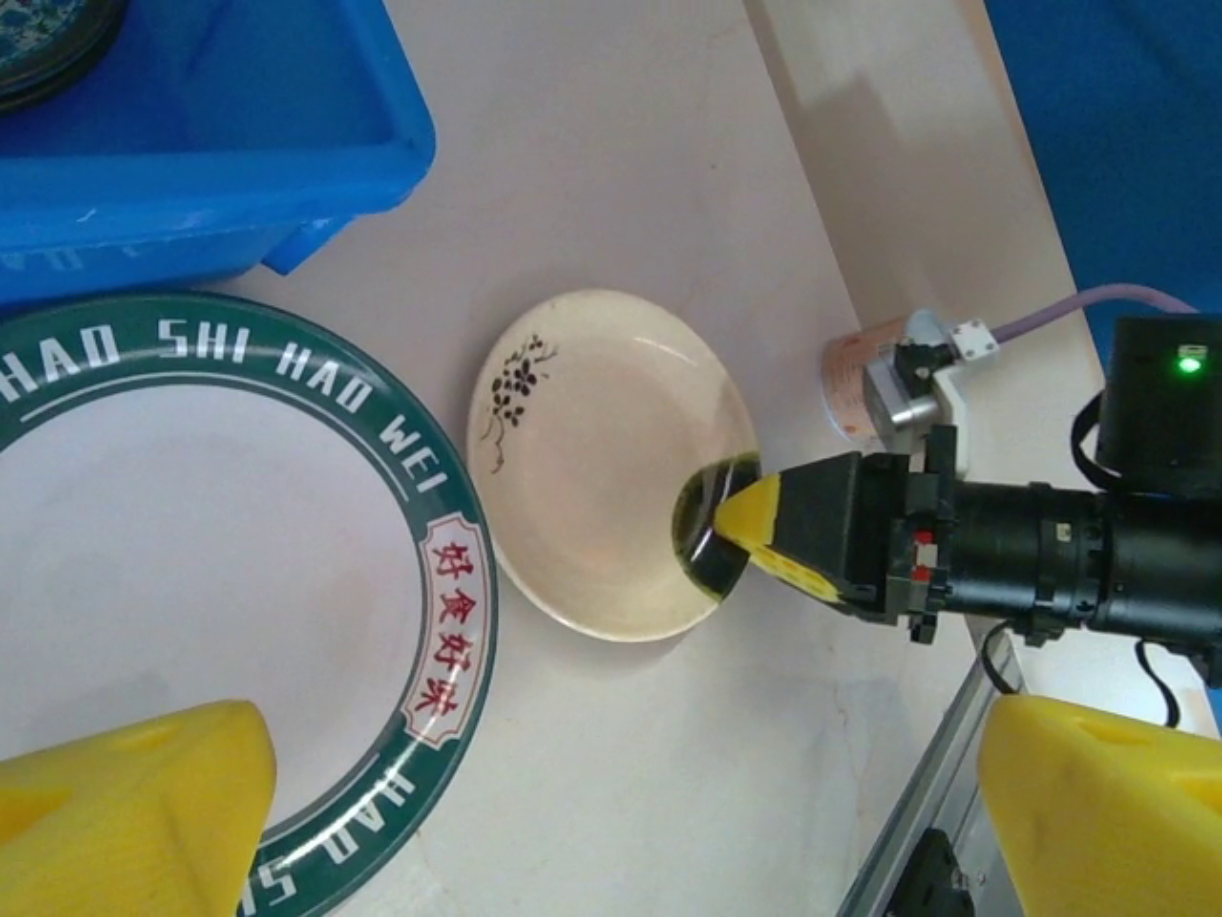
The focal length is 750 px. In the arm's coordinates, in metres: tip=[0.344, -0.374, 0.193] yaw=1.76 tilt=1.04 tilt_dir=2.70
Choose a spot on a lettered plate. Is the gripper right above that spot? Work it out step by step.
Lettered plate: at (239, 514)
Going straight down, the gripper lands at: (200, 723)
Offset right in the image ≈ 0.001 m
Offset up in the image ≈ 0.060 m
Image right, in the arm's axes = (cos(yaw), sin(yaw)) = (cos(1.76), sin(1.76)) = (-0.188, 0.982)
Image up, in the arm's axes = (-sin(yaw), cos(yaw)) = (-0.982, -0.188)
Move = offset right × image right + offset up × image up = 0.001 × (-0.188, 0.982) + 0.060 × (-0.982, -0.188) = (-0.059, -0.010) m
Goal = tip + move = (0.344, -0.374) + (-0.059, -0.010) = (0.285, -0.384) m
Distance to move = √((-0.059)² + (-0.010)²) = 0.060 m
Lined up (within 0.02 m)? 0.060 ≥ 0.02, so no
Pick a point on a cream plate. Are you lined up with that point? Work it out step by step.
Cream plate: at (604, 402)
Going straight down, the gripper lands at: (200, 723)
Offset right in the image ≈ 0.152 m
Offset up in the image ≈ 0.138 m
Image right, in the arm's axes = (cos(yaw), sin(yaw)) = (cos(1.76), sin(1.76)) = (-0.188, 0.982)
Image up, in the arm's axes = (-sin(yaw), cos(yaw)) = (-0.982, -0.188)
Move = offset right × image right + offset up × image up = 0.152 × (-0.188, 0.982) + 0.138 × (-0.982, -0.188) = (-0.164, 0.123) m
Goal = tip + move = (0.344, -0.374) + (-0.164, 0.123) = (0.180, -0.251) m
Distance to move = √((-0.164)² + 0.123²) = 0.205 m
Lined up (within 0.02 m)? 0.205 ≥ 0.02, so no
